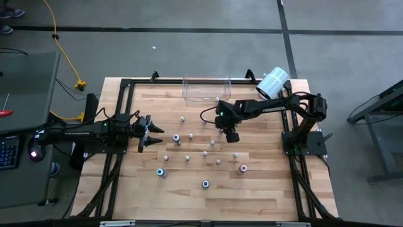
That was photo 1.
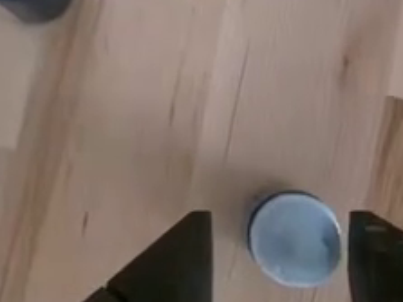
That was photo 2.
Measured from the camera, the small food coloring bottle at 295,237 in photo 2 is 0.110m away.
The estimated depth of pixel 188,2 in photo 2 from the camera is 0.146m.
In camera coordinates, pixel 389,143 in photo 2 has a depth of 0.144m.
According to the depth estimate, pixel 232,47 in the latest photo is 0.145m from the camera.
